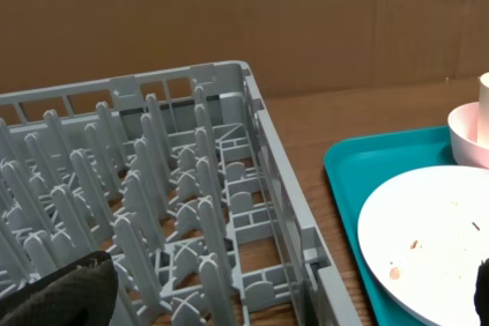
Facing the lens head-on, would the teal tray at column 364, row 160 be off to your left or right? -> left
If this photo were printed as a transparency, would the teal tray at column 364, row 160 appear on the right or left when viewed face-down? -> left
